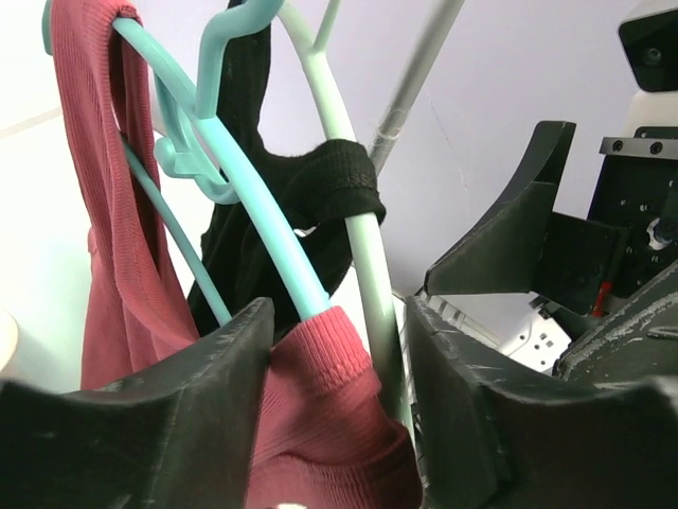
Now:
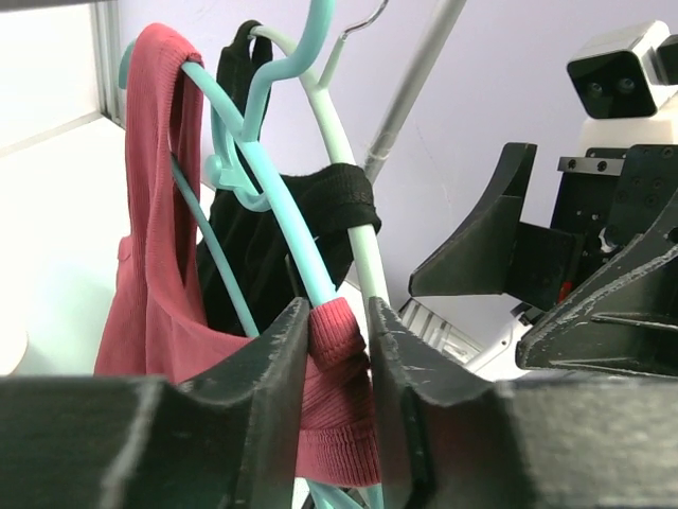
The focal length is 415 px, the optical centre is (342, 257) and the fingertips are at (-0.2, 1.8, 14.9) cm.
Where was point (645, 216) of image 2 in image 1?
out of view
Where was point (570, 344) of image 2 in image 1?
[620, 363]
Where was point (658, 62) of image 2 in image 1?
out of view
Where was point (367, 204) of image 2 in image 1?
[368, 188]
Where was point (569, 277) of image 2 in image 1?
[609, 276]
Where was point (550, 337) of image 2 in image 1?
[596, 356]
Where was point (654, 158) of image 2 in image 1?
out of view
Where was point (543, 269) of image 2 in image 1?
[579, 267]
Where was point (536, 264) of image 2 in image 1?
[571, 263]
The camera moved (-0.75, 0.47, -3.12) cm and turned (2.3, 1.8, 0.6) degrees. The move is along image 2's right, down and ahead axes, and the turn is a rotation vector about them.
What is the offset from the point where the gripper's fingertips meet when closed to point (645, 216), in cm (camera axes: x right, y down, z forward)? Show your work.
In image 1: out of view, so can't triangulate
Depth ≈ 20.5 cm
Right of the camera ≈ 15.2 cm
Down from the camera ≈ -2.0 cm
Offset = (right, down, depth) - fingertips = (15.2, -2.0, 20.5) - (-0.2, 1.8, 14.9) = (15.4, -3.8, 5.6) cm
Would the fingertips close on that exact spot? no
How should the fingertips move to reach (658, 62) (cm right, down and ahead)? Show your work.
In image 1: out of view, so can't triangulate
Depth ≈ 21.0 cm
Right of the camera ≈ 16.2 cm
Down from the camera ≈ -10.0 cm
Offset = (right, down, depth) - fingertips = (16.2, -10.0, 21.0) - (-0.2, 1.8, 14.9) = (16.4, -11.8, 6.1) cm
Would the fingertips close on that exact spot? no
